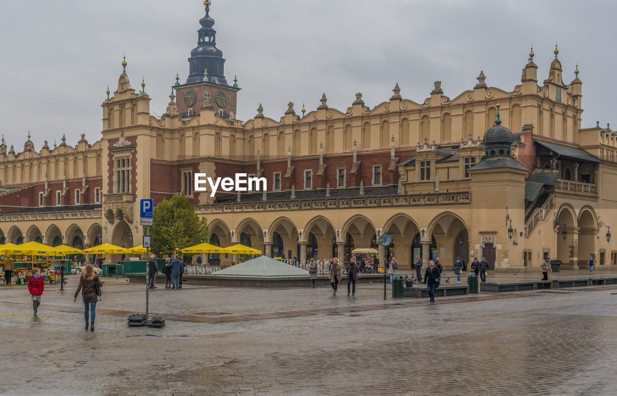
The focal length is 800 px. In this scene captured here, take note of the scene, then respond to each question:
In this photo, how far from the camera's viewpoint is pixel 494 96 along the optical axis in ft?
205

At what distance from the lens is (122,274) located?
182 ft

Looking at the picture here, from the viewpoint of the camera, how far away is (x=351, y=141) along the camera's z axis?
7165 centimetres

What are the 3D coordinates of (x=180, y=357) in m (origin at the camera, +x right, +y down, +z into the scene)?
(-2.41, 3.01, 15.01)

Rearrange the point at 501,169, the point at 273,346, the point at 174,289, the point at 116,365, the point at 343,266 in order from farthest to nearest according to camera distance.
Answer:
the point at 343,266
the point at 501,169
the point at 174,289
the point at 273,346
the point at 116,365

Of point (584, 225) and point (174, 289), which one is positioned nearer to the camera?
point (174, 289)

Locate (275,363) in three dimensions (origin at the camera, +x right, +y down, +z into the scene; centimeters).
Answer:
(-59, 299, 1444)

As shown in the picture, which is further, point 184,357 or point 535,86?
point 535,86

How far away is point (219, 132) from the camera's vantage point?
7796cm

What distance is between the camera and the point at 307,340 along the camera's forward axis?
17.8 m

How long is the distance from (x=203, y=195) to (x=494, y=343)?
6017 cm

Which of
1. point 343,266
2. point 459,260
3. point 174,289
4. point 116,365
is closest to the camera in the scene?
point 116,365

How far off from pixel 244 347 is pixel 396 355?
127 inches

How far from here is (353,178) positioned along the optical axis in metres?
70.7

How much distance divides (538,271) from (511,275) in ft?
19.4

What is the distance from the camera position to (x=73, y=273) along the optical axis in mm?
62164

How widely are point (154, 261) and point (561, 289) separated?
19197mm

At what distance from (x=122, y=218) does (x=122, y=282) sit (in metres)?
31.0

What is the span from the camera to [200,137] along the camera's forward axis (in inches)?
3043

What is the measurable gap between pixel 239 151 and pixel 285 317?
57498 millimetres

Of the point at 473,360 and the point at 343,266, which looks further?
the point at 343,266

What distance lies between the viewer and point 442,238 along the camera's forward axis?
5919 centimetres

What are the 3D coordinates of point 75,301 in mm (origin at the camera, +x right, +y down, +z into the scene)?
(-7998, 3549, 27245)
